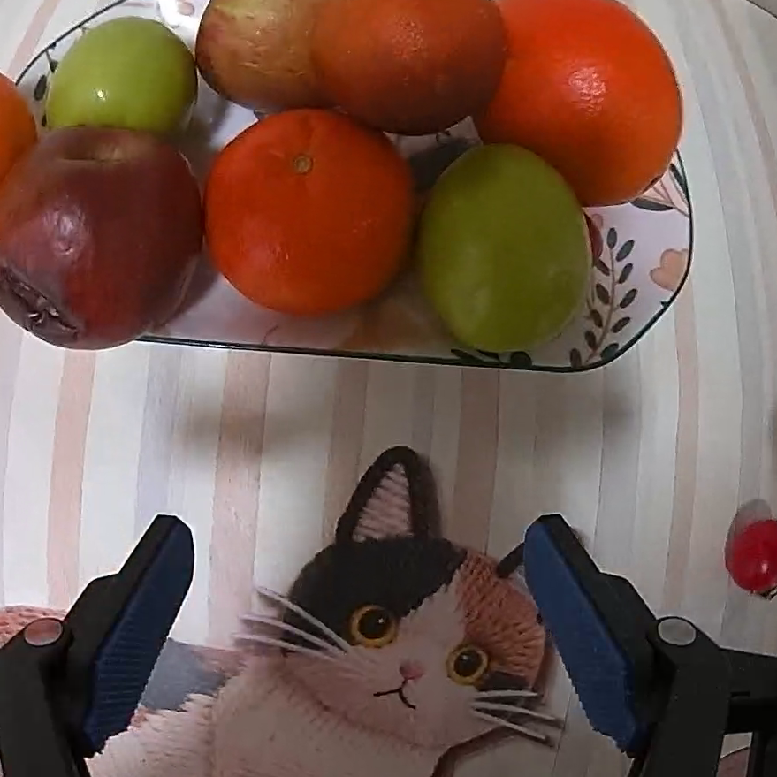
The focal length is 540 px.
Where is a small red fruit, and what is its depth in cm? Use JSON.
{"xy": [757, 550], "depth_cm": 17.2}
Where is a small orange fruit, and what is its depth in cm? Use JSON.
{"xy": [309, 199], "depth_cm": 13.8}
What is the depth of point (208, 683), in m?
0.170
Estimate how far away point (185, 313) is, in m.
0.170
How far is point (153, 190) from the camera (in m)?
0.129
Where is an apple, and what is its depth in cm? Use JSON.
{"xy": [94, 239], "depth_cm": 12.1}
